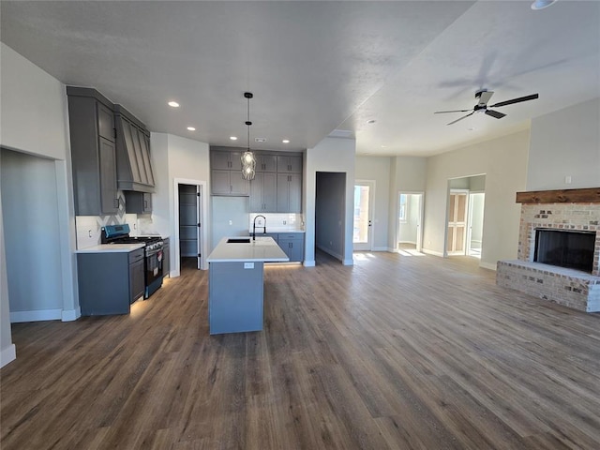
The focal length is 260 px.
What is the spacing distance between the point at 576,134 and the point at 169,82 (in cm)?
621

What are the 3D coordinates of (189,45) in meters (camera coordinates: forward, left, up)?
(2.27, 0.97, 1.58)

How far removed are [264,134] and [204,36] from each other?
2989 mm

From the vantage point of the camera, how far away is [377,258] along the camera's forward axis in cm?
756

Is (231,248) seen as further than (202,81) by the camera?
Yes

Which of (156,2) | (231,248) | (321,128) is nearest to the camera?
(156,2)

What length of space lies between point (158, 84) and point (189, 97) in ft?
1.29

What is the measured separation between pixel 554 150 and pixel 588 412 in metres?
4.49

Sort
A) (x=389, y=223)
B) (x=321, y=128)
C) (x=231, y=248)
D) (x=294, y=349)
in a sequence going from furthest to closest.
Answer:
(x=389, y=223) > (x=321, y=128) > (x=231, y=248) > (x=294, y=349)

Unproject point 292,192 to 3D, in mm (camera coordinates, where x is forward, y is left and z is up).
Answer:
(6773, 185, 849)

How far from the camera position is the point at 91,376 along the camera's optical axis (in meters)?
2.21

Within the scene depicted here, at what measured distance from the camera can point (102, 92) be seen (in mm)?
3328

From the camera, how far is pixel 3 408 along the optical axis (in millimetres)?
1835

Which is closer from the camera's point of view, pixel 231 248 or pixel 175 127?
pixel 231 248

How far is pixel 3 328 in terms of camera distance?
7.61ft

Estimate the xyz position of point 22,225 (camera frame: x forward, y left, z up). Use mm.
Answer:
(3109, 3351, -6)

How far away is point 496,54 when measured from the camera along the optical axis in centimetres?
278

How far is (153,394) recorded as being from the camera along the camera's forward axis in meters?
2.01

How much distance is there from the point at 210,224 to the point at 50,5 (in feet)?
15.2

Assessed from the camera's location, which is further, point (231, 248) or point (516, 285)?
point (516, 285)

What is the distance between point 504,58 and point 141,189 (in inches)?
208

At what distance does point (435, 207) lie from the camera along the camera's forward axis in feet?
27.3

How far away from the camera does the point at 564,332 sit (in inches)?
122
